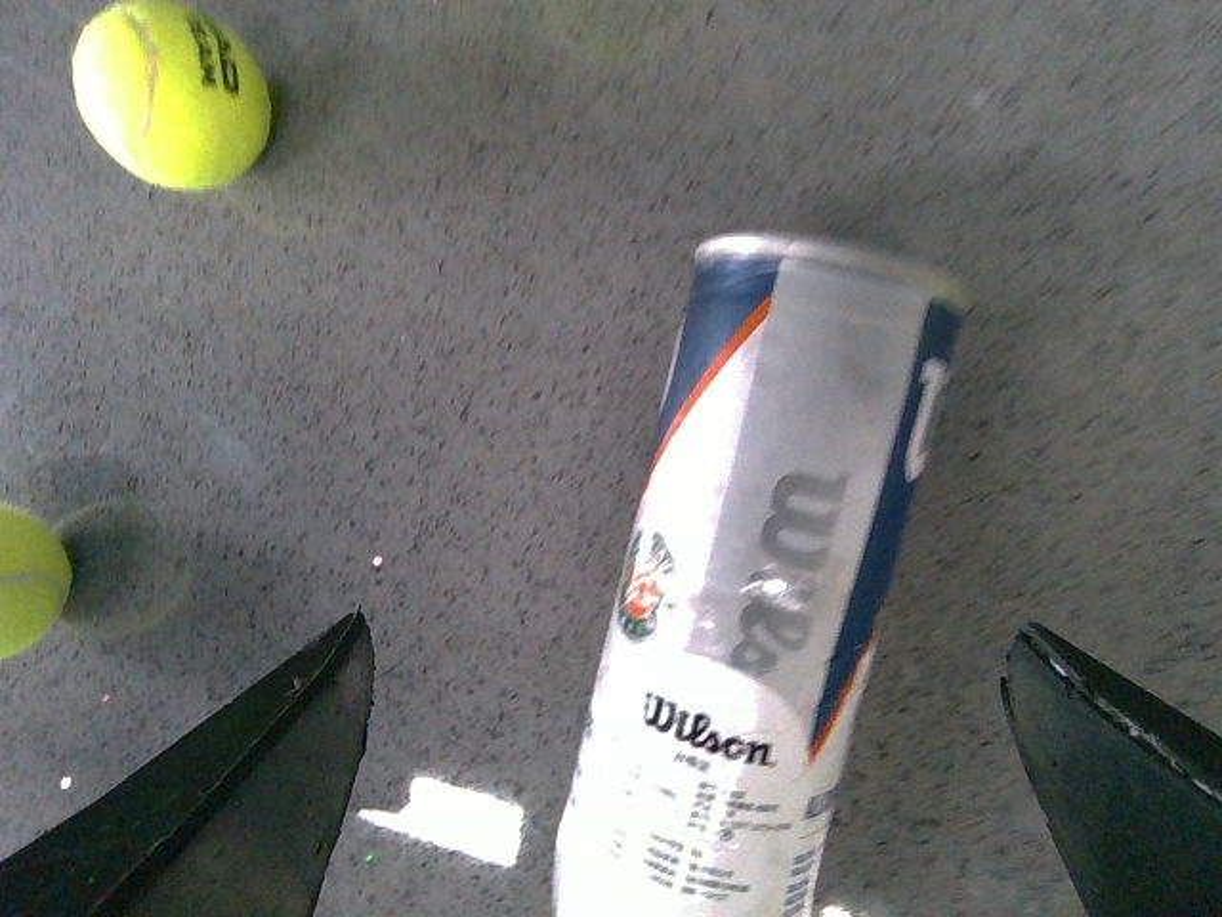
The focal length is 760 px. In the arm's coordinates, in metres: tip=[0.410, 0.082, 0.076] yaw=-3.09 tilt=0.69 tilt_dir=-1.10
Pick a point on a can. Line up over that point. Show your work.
Can: at (812, 354)
Going straight down, the gripper lands at: (759, 596)
Error right in the picture ≈ 0.013 m
Error up in the picture ≈ 0.057 m
Picture right, in the arm's axes = (cos(yaw), sin(yaw)) = (cos(-3.09), sin(-3.09)) = (-0.999, -0.052)
Picture up, in the arm's axes = (-sin(yaw), cos(yaw)) = (0.052, -0.999)
Move = error right · picture right + error up · picture up = 0.013 · (-0.999, -0.052) + 0.057 · (0.052, -0.999) = (-0.010, -0.058) m
Goal = tip + move = (0.410, 0.082) + (-0.010, -0.058) = (0.400, 0.024) m
Distance to move = √((-0.010)² + (-0.058)²) = 0.059 m
Lined up before the move (within 0.02 m)? 0.059 ≥ 0.02, so no
